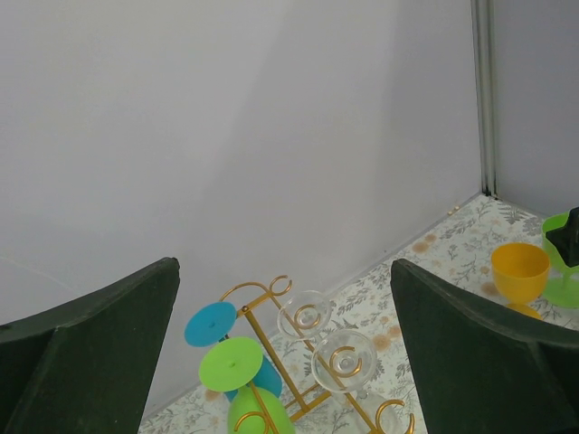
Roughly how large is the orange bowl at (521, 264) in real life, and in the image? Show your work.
Actual span ~ 10.2 cm
Edges: (520, 243), (520, 303)
Apparent span = 303 - 243 = 60 px
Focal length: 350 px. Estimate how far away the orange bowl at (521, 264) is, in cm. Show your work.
Distance from the camera = focal length * actual span / apparent span = 350 * 10.2 / 60 = 59.5 cm
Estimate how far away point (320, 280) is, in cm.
87.2
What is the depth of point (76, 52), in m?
0.491
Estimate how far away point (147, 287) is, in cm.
11.9
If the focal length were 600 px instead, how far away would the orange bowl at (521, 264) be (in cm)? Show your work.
Distance from the camera = focal length * actual span / apparent span = 600 * 10.2 / 60 = 102.0 cm
